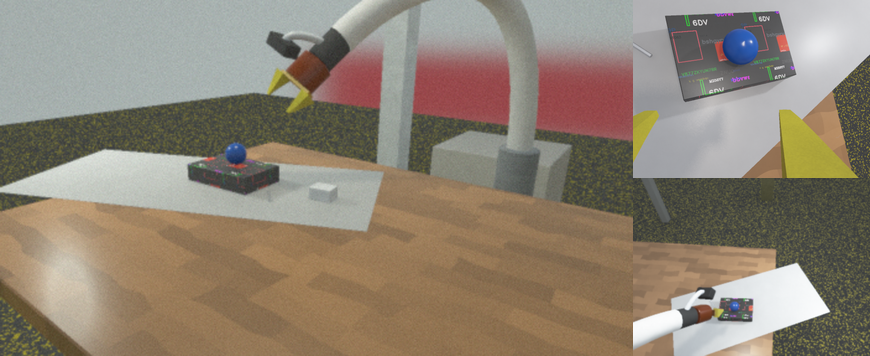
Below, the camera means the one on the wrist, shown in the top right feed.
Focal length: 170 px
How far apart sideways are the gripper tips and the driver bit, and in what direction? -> 12 centimeters left.
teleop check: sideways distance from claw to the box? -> 4 centimeters left.
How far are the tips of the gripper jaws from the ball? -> About 10 centimeters.
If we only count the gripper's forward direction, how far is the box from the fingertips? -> About 12 centimeters.
